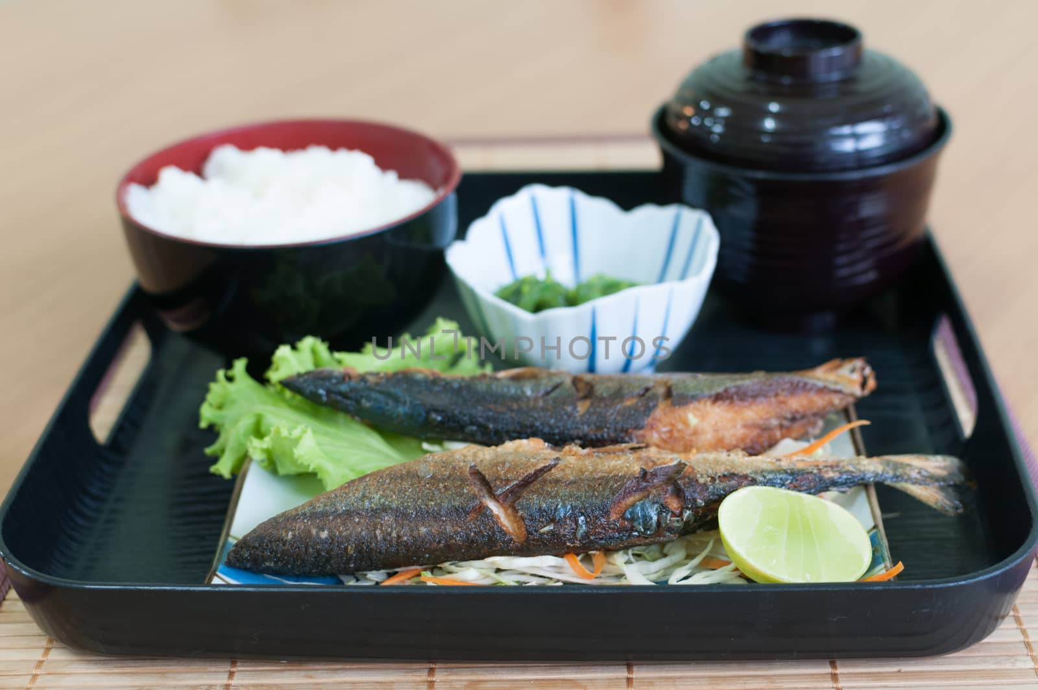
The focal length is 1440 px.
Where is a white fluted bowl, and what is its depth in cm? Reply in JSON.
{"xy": [577, 258], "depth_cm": 56.1}
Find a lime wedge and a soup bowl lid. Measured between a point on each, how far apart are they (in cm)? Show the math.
Lime wedge: at (792, 536), depth: about 41.4 cm
Soup bowl lid: at (802, 102), depth: about 50.7 cm
Gap across the image: about 14.2 cm
Depth gap = 50.7 - 41.4 = 9.3 cm
Straight-line distance = sqrt(gap across the image^2 + depth gap^2) = sqrt(14.2^2 + 9.3^2) = 17.0 cm
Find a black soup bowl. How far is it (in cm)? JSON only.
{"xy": [309, 269], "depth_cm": 49.4}
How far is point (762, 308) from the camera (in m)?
0.542
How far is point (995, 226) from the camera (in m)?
0.612
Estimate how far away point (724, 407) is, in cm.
46.4
